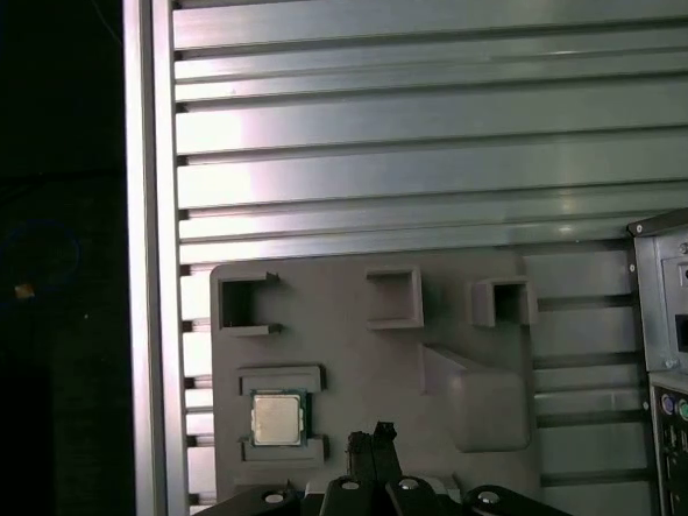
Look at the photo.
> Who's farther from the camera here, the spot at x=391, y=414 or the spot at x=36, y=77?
the spot at x=36, y=77
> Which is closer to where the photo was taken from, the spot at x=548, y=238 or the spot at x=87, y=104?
the spot at x=548, y=238
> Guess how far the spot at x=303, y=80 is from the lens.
34 cm
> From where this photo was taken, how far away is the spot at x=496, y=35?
34 cm
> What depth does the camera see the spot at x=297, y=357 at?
32 cm
